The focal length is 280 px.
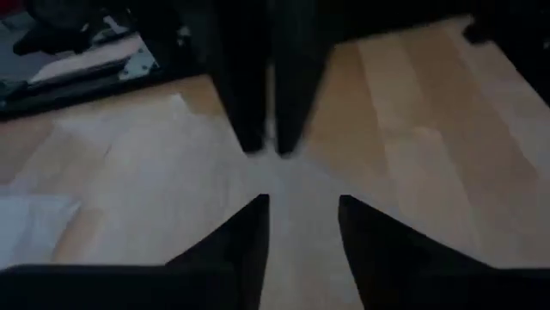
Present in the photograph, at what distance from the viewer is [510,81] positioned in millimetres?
236

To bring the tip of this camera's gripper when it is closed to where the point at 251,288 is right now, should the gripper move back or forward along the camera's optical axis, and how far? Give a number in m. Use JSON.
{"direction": "back", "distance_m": 0.045}

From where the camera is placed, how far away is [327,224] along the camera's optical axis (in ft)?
0.667

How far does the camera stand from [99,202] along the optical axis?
28.1 centimetres

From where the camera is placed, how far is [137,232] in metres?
0.246

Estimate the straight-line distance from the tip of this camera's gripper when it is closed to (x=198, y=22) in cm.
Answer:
8.5

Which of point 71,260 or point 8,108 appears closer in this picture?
point 71,260

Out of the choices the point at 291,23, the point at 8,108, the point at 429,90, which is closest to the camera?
the point at 291,23

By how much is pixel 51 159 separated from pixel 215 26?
0.367 metres

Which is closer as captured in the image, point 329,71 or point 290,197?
point 290,197

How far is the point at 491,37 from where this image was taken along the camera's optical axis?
27.7 cm

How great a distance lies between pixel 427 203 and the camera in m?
0.189

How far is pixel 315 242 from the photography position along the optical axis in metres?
0.198

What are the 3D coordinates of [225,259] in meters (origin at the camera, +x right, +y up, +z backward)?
(-0.011, -0.021, -0.059)

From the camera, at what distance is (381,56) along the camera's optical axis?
1.008 ft

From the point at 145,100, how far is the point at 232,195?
237mm

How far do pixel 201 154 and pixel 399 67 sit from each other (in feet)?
0.734

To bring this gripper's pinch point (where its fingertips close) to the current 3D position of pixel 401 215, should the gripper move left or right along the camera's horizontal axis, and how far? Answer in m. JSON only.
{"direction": "right", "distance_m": 0.075}

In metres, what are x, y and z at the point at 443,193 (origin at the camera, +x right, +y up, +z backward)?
(0.115, -0.025, -0.190)

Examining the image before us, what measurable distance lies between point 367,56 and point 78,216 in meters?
0.350

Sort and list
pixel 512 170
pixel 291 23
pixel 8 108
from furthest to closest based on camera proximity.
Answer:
pixel 8 108
pixel 512 170
pixel 291 23

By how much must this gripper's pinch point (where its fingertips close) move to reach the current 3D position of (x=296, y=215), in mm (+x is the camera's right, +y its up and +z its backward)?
(4, -26, -105)

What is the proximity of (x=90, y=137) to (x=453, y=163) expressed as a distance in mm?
413

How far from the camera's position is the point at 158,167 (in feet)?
0.960

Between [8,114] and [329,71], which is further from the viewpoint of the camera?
[8,114]

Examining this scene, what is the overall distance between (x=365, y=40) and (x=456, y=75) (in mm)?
118

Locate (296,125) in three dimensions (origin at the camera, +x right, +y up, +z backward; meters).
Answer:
(0.008, 0.013, -0.114)
